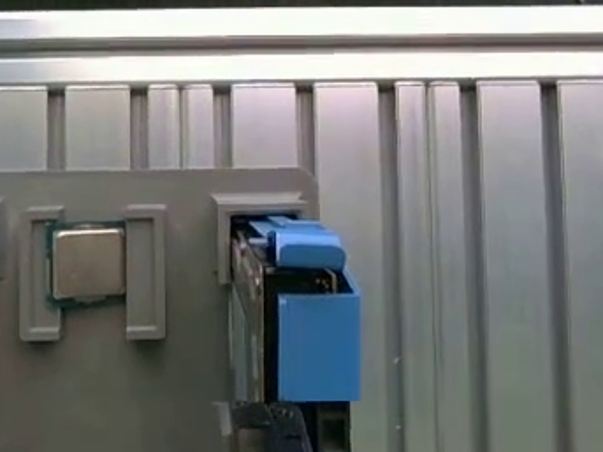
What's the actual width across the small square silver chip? 1.2 inches
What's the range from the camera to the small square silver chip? 12.2 inches
